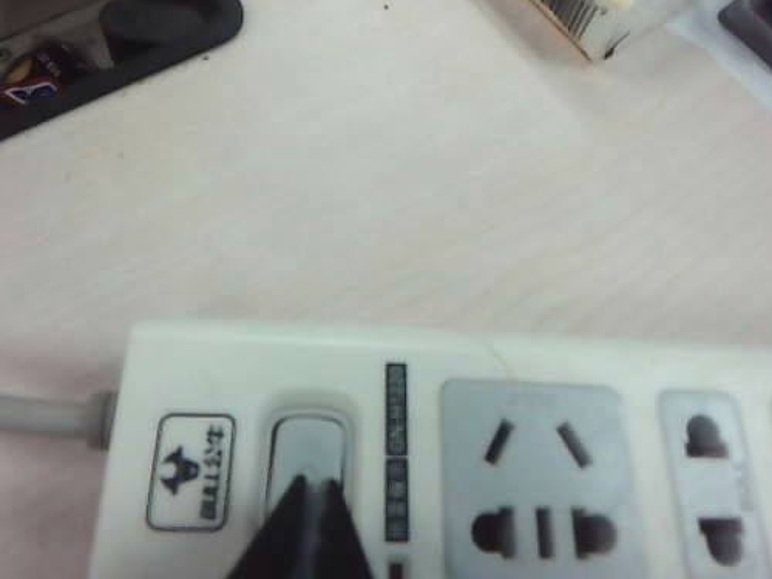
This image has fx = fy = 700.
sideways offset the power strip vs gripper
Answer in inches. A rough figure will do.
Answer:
right by 1 in
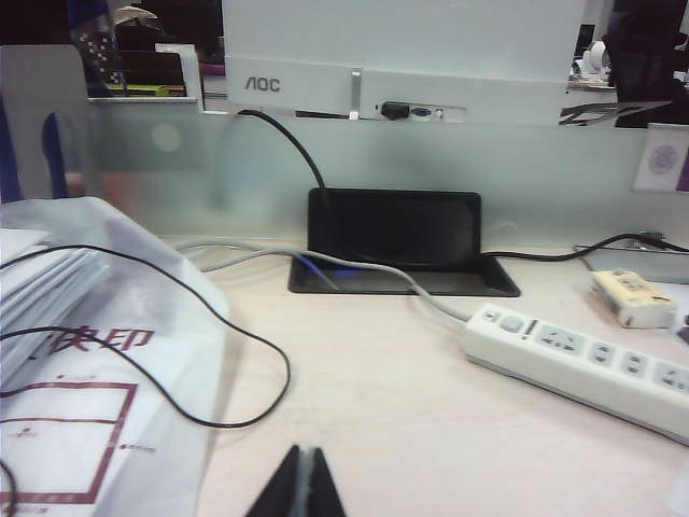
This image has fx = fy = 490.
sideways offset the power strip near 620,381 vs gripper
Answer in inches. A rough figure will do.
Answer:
right by 8 in
